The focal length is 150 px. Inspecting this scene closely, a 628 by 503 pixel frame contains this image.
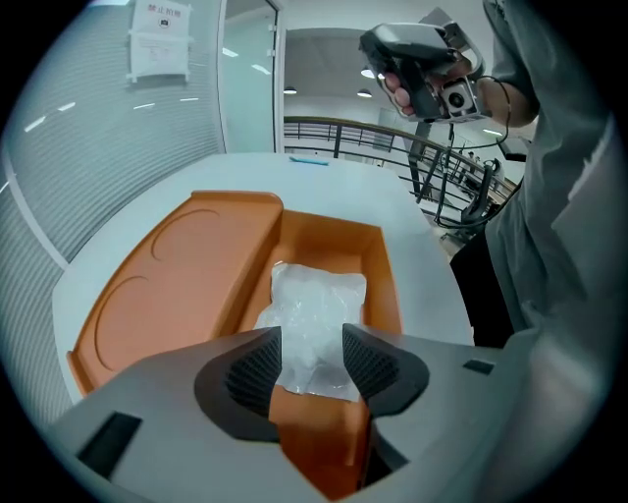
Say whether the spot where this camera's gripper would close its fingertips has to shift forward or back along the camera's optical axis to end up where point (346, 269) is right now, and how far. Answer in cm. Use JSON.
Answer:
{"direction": "forward", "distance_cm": 8.6}

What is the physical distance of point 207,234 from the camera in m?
0.142

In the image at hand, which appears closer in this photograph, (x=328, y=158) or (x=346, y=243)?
(x=346, y=243)

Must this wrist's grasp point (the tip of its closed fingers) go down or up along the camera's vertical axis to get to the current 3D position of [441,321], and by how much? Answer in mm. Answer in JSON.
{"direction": "down", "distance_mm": 34}

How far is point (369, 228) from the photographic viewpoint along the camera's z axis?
0.586 feet

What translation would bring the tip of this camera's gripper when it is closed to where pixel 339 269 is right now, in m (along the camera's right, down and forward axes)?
(0.026, -0.029, 0.085)

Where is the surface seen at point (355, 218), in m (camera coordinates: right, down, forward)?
(0.081, -0.064, 0.277)

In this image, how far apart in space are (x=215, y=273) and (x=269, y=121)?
1891mm

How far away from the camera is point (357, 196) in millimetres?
344

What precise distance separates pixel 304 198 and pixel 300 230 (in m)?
0.149

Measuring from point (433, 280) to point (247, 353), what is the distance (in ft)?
0.798

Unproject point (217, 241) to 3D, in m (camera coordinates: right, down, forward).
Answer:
(-0.100, -0.011, 0.138)

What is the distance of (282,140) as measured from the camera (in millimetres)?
1544

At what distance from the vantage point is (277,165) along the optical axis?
50.1 centimetres

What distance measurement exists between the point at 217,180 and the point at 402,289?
0.556 meters

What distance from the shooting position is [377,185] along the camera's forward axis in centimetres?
41.7

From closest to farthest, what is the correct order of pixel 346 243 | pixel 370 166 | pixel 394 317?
1. pixel 394 317
2. pixel 346 243
3. pixel 370 166

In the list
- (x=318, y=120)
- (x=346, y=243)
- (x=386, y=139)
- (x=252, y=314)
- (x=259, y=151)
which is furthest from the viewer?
(x=386, y=139)

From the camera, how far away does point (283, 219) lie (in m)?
0.193

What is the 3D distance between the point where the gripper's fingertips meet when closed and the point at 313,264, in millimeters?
95

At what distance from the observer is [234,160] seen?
57.7cm

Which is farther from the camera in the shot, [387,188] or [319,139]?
[319,139]

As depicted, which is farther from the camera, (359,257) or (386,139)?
(386,139)

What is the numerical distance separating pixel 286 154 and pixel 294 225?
2.078 ft

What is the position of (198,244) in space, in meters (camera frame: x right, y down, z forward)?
(-0.120, -0.008, 0.133)

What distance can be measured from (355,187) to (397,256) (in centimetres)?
25.8

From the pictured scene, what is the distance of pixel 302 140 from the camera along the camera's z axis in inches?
131.70
